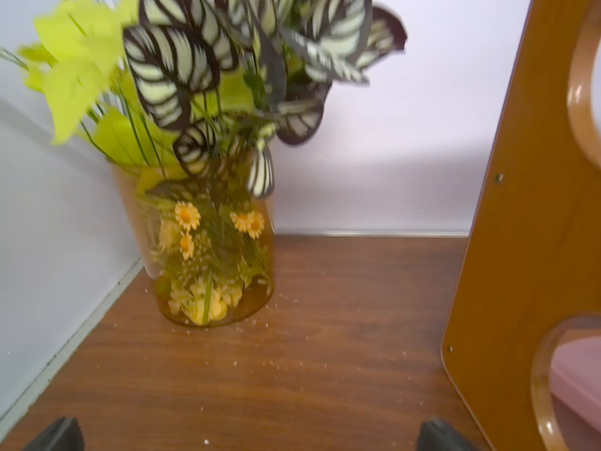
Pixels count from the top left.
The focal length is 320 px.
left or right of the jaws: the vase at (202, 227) Hmm, left.
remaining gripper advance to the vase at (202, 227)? Estimated 217 millimetres.
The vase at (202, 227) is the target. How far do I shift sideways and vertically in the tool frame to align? You'd move 53 millimetres to the left and 38 millimetres down.
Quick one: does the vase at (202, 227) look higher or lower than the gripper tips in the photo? In the photo, the vase at (202, 227) appears higher than the gripper tips.
